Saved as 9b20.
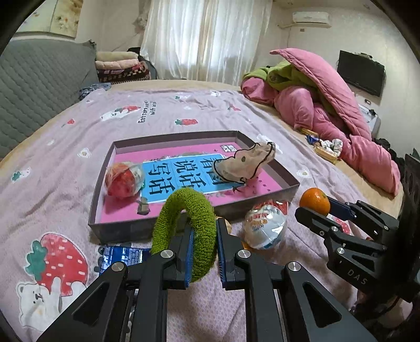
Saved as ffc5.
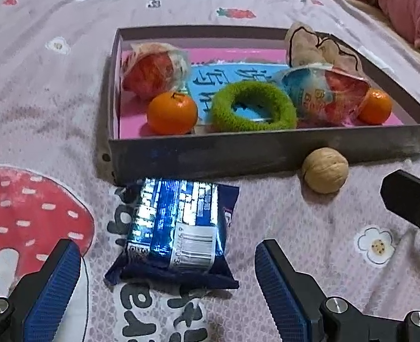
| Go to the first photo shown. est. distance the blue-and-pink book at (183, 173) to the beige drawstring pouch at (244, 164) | 11 centimeters |
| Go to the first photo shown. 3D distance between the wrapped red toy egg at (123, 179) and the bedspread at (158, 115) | 39 centimeters |
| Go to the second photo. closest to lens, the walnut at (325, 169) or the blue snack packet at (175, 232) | the blue snack packet |
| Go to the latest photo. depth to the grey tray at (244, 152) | 20 centimeters |
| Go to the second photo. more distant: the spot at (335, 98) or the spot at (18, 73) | the spot at (18, 73) |
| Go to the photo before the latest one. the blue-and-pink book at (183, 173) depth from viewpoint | 28 centimeters |
